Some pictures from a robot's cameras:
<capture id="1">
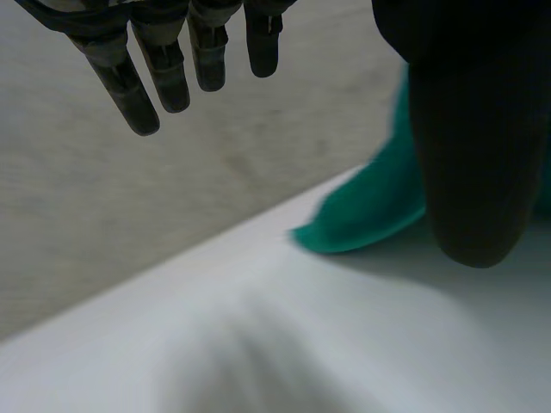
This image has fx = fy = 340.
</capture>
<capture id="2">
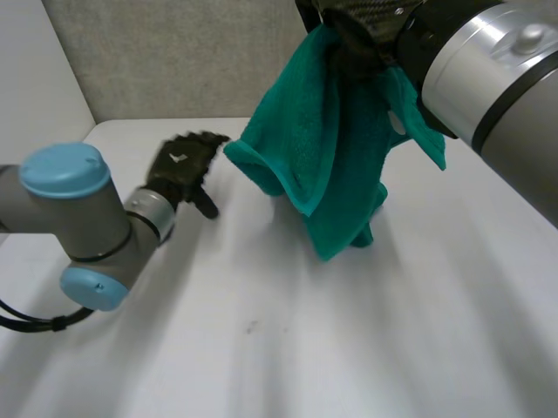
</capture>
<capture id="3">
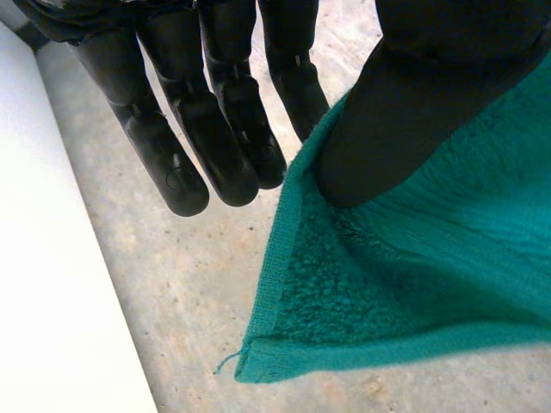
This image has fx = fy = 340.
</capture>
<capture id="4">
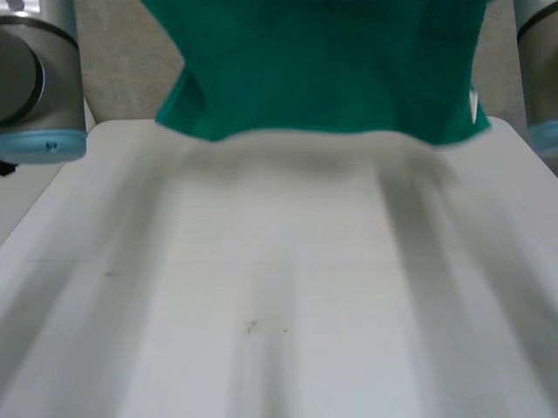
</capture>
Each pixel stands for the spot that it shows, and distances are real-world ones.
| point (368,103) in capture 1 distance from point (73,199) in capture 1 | 23 inches |
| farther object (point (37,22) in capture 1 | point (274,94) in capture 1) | point (274,94) in capture 1 |
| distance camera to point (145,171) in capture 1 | 22 inches |
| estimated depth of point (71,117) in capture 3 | 35 inches |
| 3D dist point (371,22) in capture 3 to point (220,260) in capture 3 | 24 inches |
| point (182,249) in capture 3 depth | 26 inches |
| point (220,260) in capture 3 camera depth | 25 inches |
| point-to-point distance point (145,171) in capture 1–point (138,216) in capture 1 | 3 inches |
